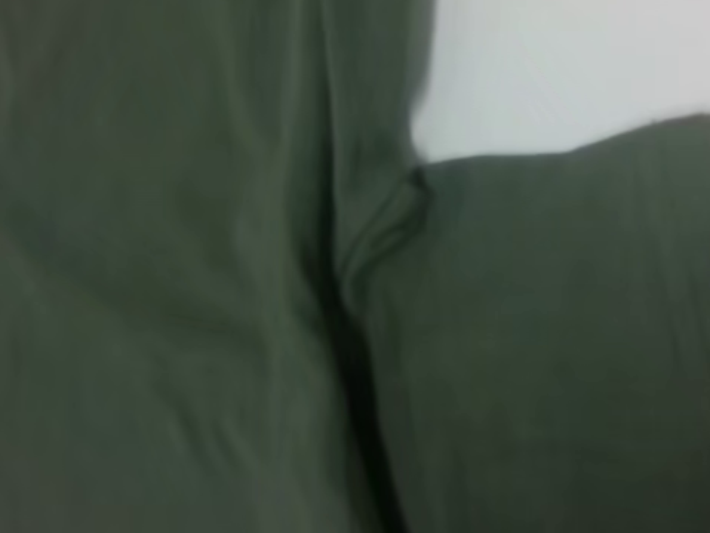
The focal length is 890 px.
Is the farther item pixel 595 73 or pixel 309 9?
pixel 309 9

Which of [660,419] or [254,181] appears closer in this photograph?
[660,419]

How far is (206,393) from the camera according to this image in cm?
26.8

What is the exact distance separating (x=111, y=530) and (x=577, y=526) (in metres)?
0.15

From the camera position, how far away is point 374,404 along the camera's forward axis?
0.24 meters

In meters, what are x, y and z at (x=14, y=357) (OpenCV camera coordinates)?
(-0.122, 0.033, 0.319)

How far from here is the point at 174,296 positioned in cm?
28.1

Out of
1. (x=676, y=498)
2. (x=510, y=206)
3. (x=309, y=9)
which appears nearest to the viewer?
(x=676, y=498)

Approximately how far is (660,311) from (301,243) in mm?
93

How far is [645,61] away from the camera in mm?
216

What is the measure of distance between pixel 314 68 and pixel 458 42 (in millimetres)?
41

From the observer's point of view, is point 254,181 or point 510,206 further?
point 254,181

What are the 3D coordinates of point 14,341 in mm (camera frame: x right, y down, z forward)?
(-122, 27, 320)

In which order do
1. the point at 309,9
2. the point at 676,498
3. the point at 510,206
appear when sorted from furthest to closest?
the point at 309,9 > the point at 510,206 > the point at 676,498

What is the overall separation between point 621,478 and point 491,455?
0.03 m

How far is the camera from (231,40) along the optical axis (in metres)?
0.28

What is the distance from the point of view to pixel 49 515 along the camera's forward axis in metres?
0.30

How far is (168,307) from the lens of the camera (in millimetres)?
282

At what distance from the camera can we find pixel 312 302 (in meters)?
0.24

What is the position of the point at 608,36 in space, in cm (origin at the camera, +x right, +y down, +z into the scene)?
(6.1, -5.6, 22.2)

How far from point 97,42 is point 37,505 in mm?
162

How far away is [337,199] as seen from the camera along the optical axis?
0.788ft

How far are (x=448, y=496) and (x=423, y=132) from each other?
0.316 feet
